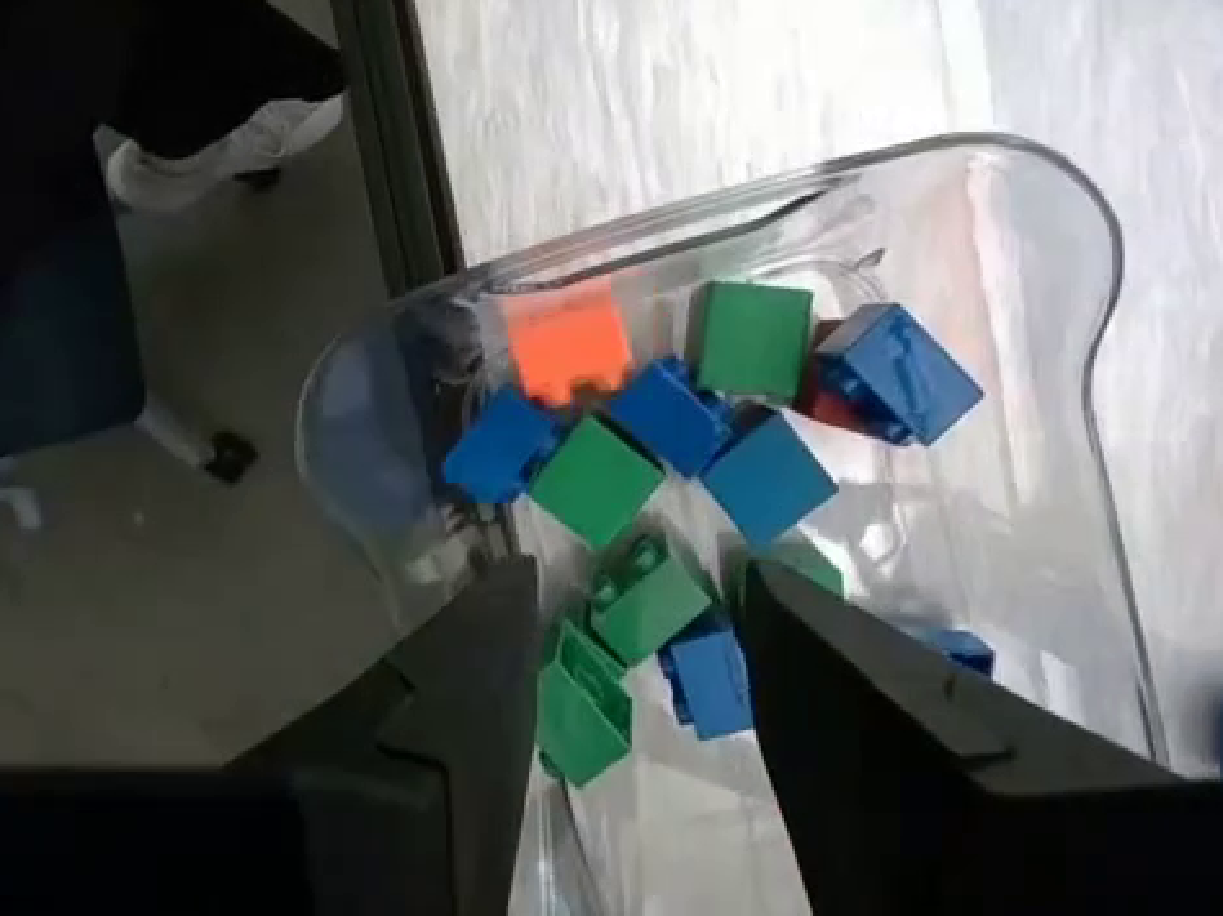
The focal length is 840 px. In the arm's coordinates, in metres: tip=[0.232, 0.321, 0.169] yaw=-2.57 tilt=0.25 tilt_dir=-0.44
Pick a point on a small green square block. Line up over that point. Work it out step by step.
Small green square block: pixel (648, 602)
Spot straight below the gripper: (670, 446)
Gap right in the image ≈ -0.005 m
Gap up in the image ≈ -0.043 m
Image right, in the arm's axes = (cos(yaw), sin(yaw)) = (cos(-2.57), sin(-2.57)) = (-0.841, -0.541)
Image up, in the arm's axes = (-sin(yaw), cos(yaw)) = (0.541, -0.841)
Move = gap right × image right + gap up × image up = -0.005 × (-0.841, -0.541) + (-0.043) × (0.541, -0.841) = (-0.019, 0.039) m
Target = tip + move = (0.232, 0.321) + (-0.019, 0.039) = (0.213, 0.360) m
Length of the move = √((-0.019)² + 0.039²) = 0.043 m
Lined up to begin with (within 0.02 m)? 0.043 ≥ 0.02, so no
